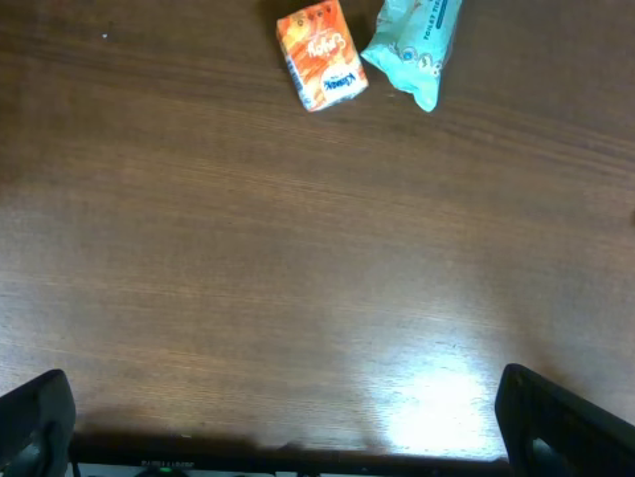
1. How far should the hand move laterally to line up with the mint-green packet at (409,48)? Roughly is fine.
right 10 cm
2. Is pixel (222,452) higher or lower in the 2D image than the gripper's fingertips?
lower
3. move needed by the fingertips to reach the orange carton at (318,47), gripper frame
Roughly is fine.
right 2 cm / up 6 cm / forward 31 cm
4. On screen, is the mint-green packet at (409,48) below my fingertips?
no
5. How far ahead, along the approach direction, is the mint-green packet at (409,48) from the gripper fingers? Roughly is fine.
30 cm
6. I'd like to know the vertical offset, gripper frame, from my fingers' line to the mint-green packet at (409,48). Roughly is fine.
up 6 cm
